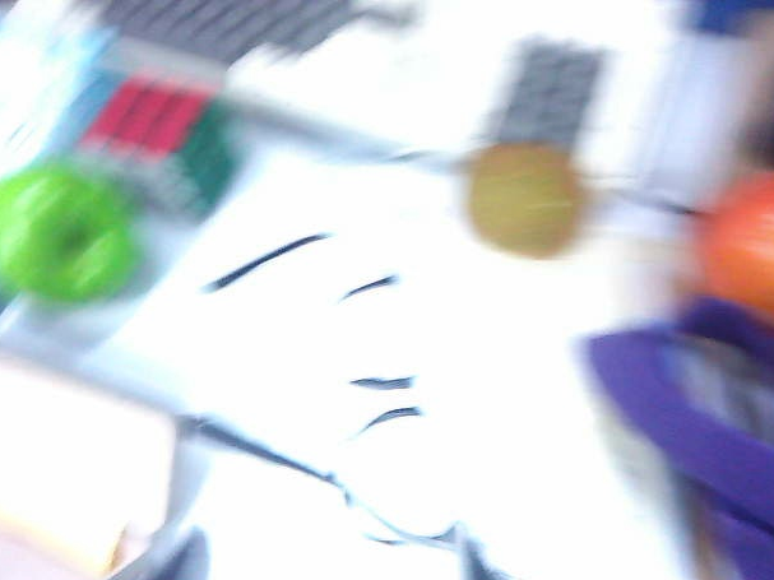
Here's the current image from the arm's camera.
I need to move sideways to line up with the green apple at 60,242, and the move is 16 centimetres left.
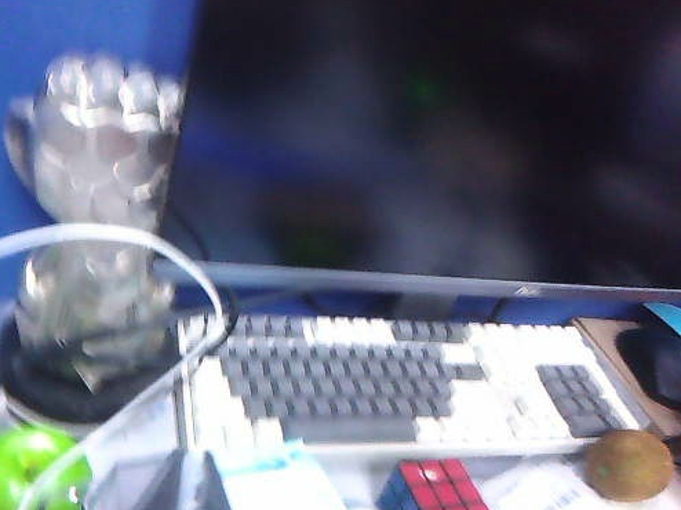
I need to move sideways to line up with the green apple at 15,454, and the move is 14 centimetres left.
